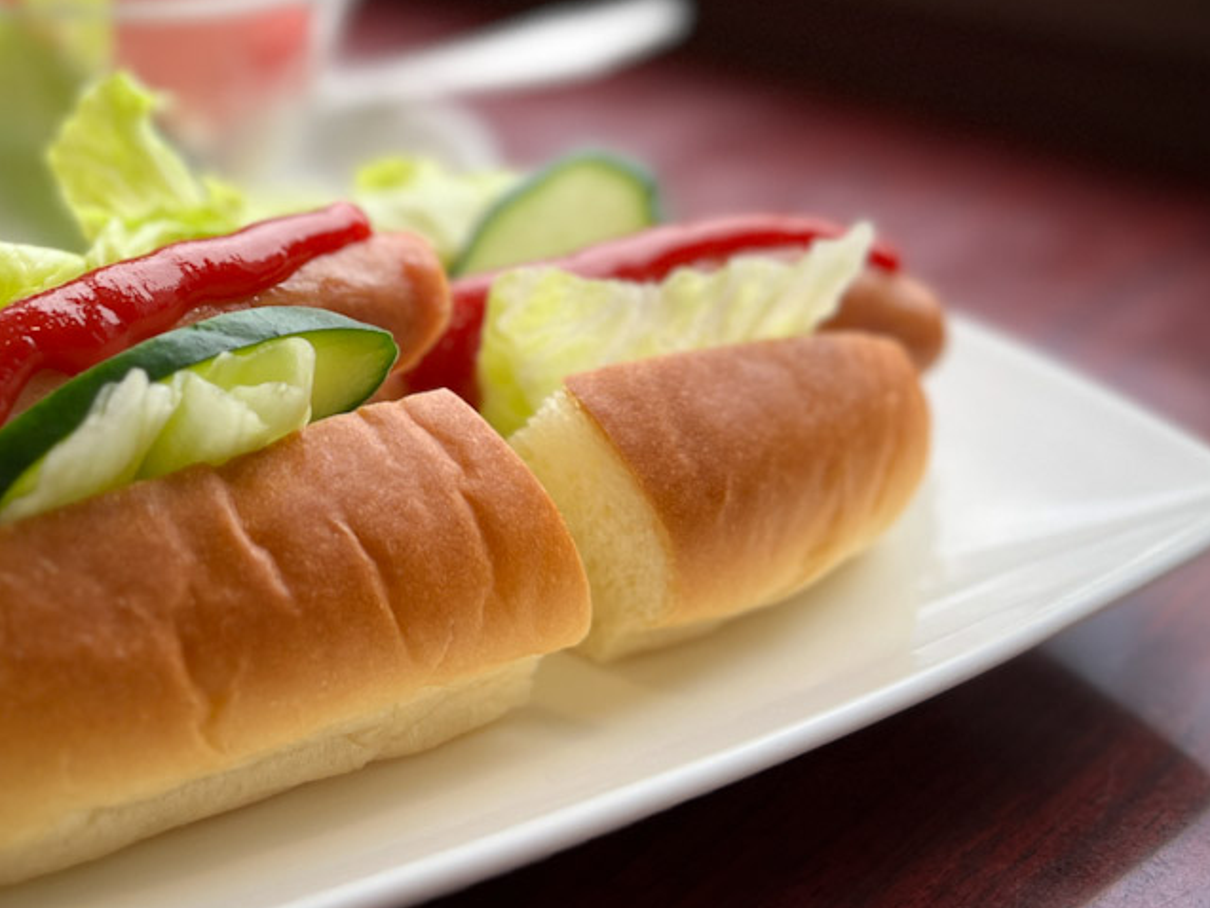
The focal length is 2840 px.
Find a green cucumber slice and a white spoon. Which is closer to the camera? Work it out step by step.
Green cucumber slice: at (152, 359), depth ≈ 35.3 cm
White spoon: at (519, 52), depth ≈ 54.3 cm
Depths: 35.3 < 54.3
Answer: green cucumber slice
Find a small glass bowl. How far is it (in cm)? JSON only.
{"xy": [154, 35], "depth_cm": 47.7}
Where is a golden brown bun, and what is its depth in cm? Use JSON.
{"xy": [143, 660], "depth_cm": 34.4}
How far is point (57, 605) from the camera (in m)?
0.344
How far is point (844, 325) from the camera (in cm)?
40.7
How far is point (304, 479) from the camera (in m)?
0.360
